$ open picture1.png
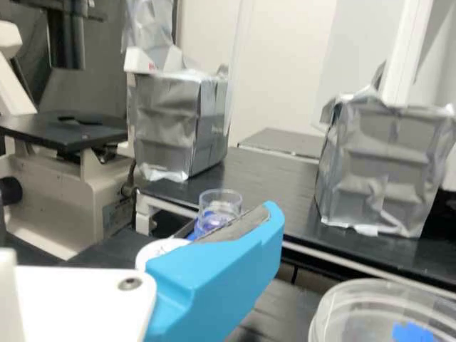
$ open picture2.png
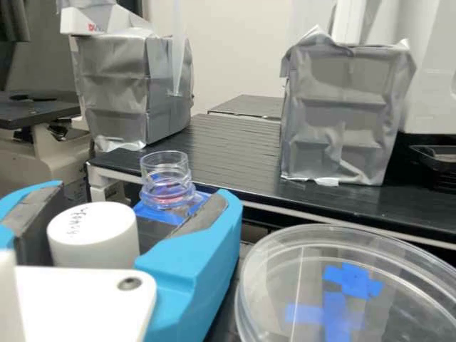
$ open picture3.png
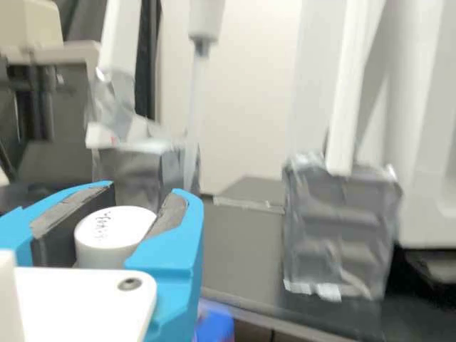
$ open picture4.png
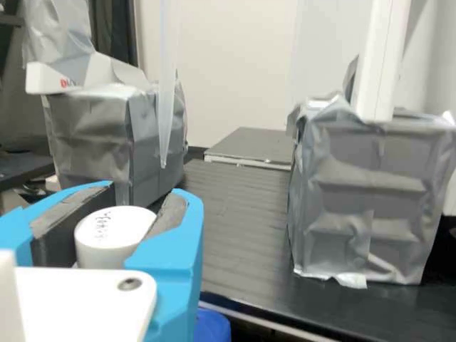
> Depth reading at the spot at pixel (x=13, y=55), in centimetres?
98.7cm
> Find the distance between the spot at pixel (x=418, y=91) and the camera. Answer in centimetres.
24.8cm
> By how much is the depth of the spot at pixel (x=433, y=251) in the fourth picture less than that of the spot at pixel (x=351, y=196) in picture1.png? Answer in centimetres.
3.8cm
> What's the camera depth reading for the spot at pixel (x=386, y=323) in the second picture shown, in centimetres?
10.9cm
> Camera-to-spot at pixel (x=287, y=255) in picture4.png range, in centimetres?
24.8cm
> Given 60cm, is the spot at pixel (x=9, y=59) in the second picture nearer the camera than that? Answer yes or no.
No
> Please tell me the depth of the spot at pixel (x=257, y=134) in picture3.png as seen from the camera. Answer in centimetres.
115.1cm
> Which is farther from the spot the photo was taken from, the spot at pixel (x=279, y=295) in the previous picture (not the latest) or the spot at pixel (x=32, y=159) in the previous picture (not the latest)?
The spot at pixel (x=32, y=159) in the previous picture (not the latest)
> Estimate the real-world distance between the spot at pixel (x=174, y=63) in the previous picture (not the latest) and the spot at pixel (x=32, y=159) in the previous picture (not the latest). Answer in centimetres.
63.4cm
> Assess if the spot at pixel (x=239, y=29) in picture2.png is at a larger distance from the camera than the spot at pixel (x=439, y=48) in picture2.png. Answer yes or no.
Yes
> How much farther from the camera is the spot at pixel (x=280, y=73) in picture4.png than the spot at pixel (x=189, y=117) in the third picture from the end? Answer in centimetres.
57.5cm
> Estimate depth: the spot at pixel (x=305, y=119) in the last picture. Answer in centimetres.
20.5cm
